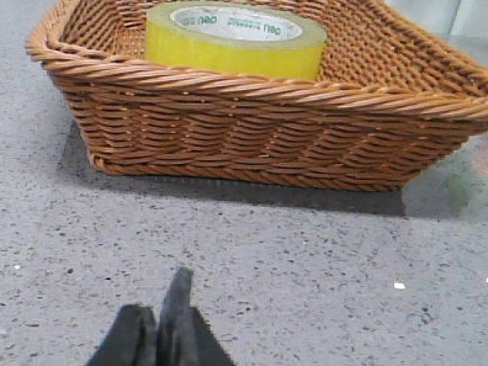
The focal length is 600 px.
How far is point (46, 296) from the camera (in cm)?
22.8
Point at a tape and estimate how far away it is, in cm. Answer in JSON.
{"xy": [234, 41], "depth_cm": 33.5}
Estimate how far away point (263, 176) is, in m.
0.321
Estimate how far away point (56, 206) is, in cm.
28.6
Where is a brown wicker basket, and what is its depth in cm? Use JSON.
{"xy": [263, 128], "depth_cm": 28.8}
